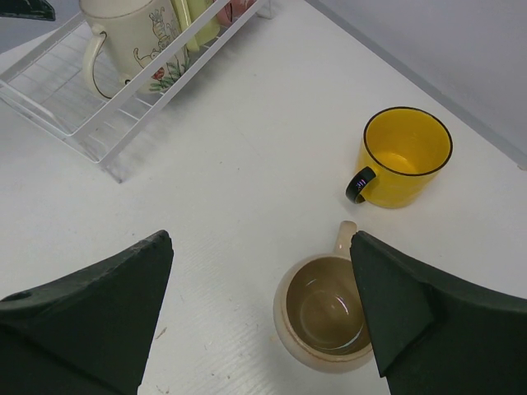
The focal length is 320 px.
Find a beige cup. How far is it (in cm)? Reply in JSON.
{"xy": [317, 309], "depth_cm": 33.6}
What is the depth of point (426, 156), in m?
0.363
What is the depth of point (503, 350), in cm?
5.6
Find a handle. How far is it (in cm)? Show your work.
Pixel: (366, 174)
Endpoints: (352, 200), (368, 167)
Size in the image = √((368 − 352)² + (200 − 167)²) = 37 px
True size ≈ 3.8 cm
Depth = focal length × true size / size in the image = 320 × 3.8 / 37 = 32.9 cm
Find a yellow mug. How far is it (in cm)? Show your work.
Pixel: (407, 143)
Endpoints: (388, 208), (417, 109)
Size in the image = √((417 − 388)² + (208 − 109)²) = 103 px
True size ≈ 11.4 cm
Depth = focal length × true size / size in the image = 320 × 11.4 / 103 = 35.4 cm
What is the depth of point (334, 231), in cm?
37.9
